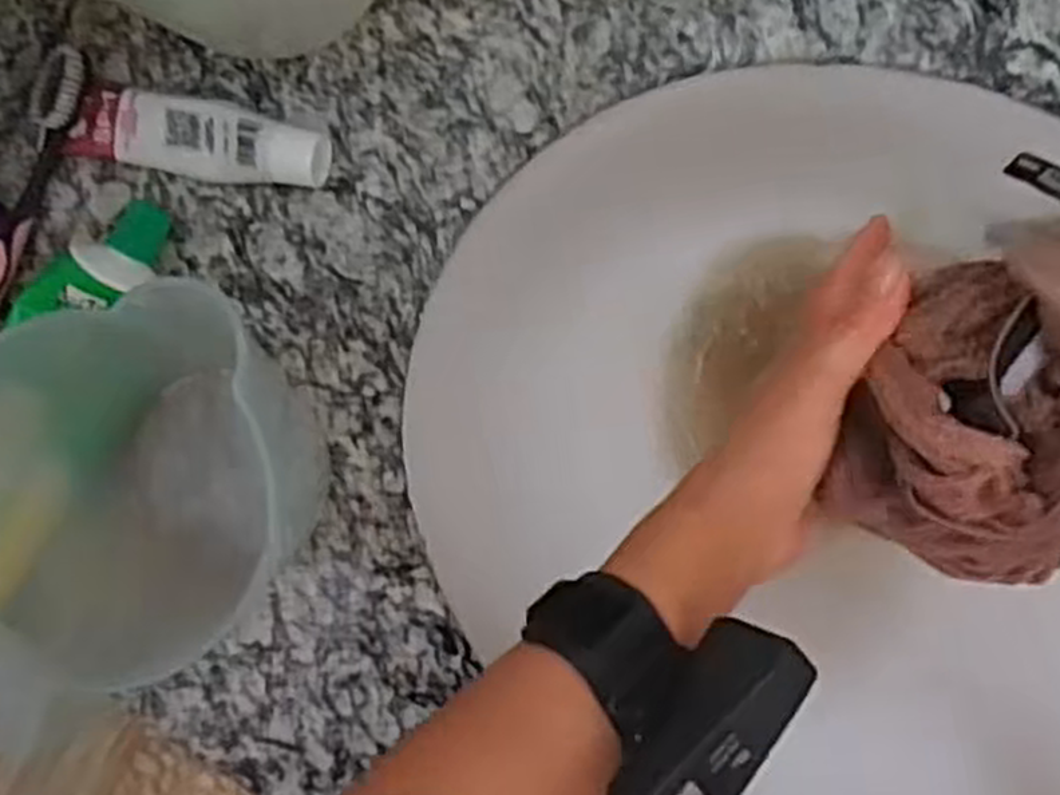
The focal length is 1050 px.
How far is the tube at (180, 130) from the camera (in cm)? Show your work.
Opposite edges: (78, 114), (330, 164)
True size ≈ 9.8 cm
Size in the image = √((330 - 78)² + (164 - 114)²) = 257 px
Depth = focal length · true size / size in the image = 1050 · 9.8 / 257 = 40.0 cm
